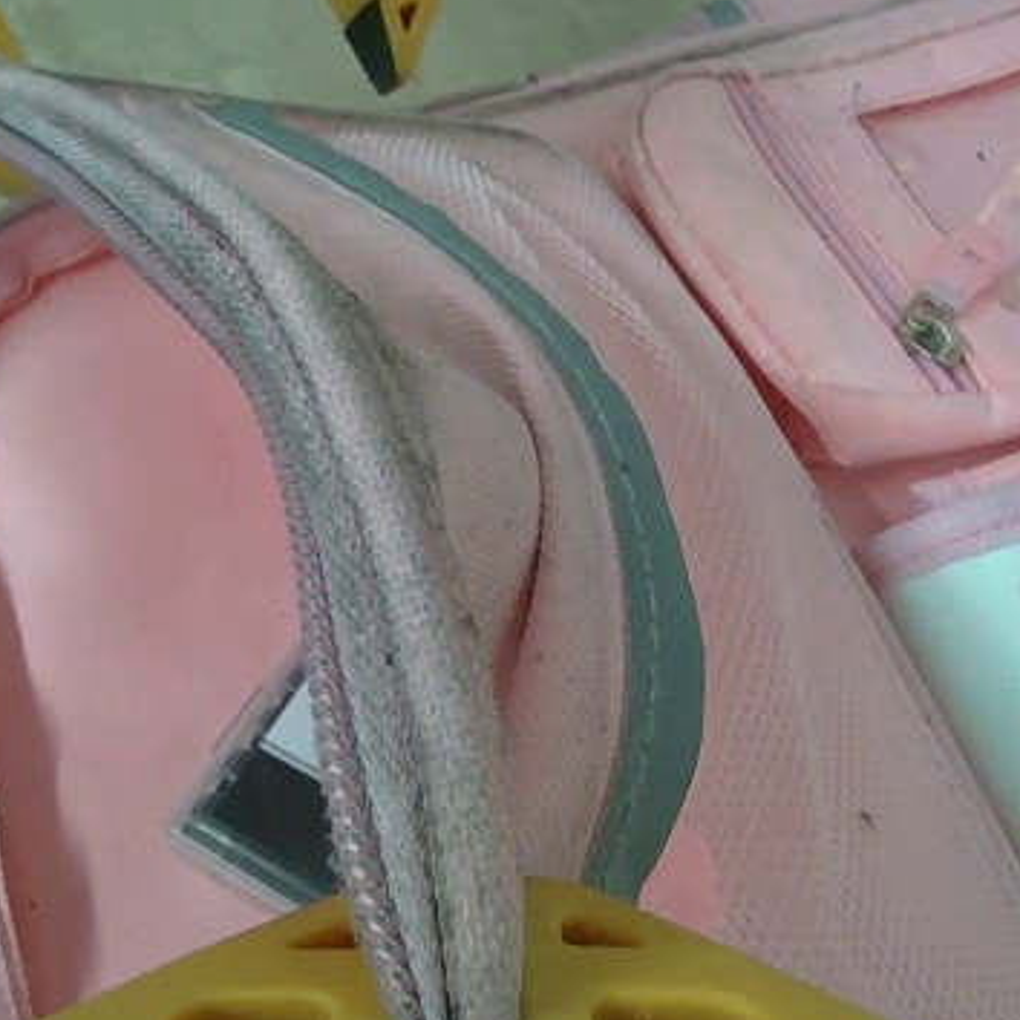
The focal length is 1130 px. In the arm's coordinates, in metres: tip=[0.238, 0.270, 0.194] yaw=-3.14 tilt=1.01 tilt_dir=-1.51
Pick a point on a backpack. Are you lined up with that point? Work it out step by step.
Backpack: at (926, 528)
Going straight down, the gripper lands at: (486, 954)
Error right in the image ≈ 0.074 m
Error up in the image ≈ 0.091 m
Image right, in the arm's axes = (cos(yaw), sin(yaw)) = (cos(-3.14), sin(-3.14)) = (-1.000, -0.002)
Image up, in the arm's axes = (-sin(yaw), cos(yaw)) = (0.002, -1.000)
Move = error right × image right + error up × image up = 0.074 × (-1.000, -0.002) + 0.091 × (0.002, -1.000) = (-0.074, -0.091) m
Goal = tip + move = (0.238, 0.270) + (-0.074, -0.091) = (0.164, 0.179) m
Distance to move = √((-0.074)² + (-0.091)²) = 0.117 m
Lined up (within 0.02 m)? 0.117 ≥ 0.02, so no
